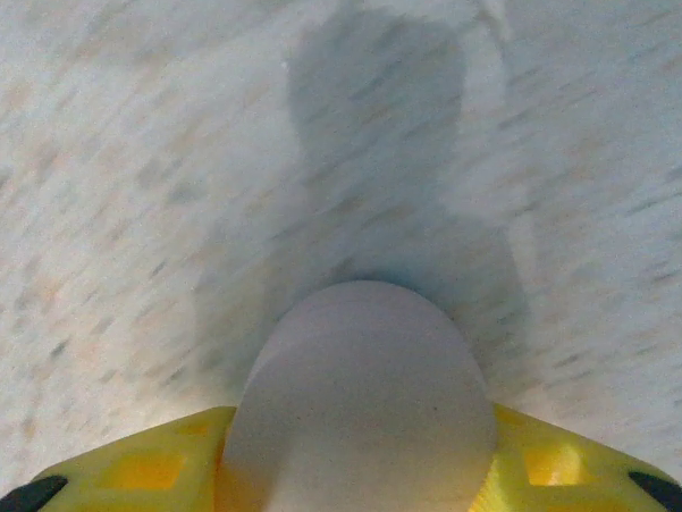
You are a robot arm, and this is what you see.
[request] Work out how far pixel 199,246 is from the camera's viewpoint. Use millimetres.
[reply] 84 mm
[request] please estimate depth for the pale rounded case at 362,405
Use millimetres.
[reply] 65 mm
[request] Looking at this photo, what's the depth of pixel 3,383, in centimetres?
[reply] 9.8 cm
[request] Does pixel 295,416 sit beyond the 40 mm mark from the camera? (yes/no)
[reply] yes
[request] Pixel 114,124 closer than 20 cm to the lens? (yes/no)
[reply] yes
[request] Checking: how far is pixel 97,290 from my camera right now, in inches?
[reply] 3.5 in
